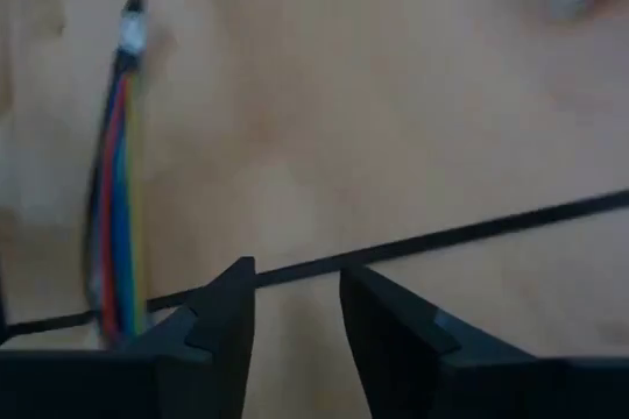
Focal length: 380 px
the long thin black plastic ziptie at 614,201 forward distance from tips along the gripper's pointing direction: 0.006 m
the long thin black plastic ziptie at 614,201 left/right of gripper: right
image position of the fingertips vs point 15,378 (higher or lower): higher
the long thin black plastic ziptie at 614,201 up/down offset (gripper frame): up: 0.020 m
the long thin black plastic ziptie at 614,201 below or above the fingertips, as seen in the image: above
